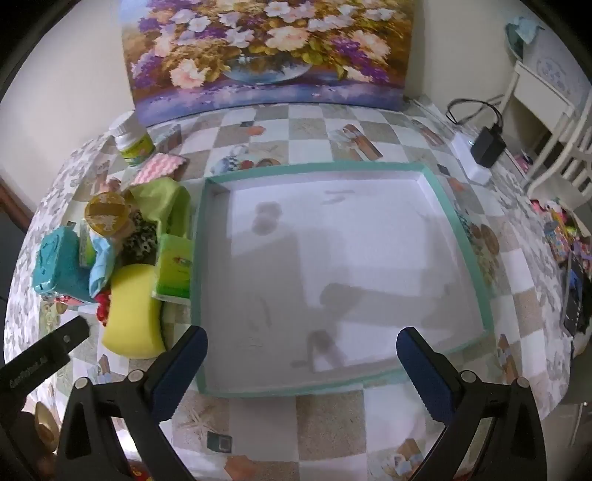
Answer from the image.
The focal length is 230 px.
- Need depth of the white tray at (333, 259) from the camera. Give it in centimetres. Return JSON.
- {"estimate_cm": 23.1}
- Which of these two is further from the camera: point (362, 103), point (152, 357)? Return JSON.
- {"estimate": "point (362, 103)"}
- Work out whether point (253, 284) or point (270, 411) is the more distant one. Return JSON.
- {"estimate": "point (253, 284)"}
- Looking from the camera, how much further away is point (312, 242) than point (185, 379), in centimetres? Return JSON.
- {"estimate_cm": 16.0}
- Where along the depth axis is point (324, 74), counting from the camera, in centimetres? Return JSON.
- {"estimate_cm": 32.8}
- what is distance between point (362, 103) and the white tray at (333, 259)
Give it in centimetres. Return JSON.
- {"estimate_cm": 36.8}
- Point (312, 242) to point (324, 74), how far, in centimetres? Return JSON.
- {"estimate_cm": 35.4}
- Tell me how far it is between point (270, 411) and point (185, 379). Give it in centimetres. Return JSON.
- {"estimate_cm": 12.5}
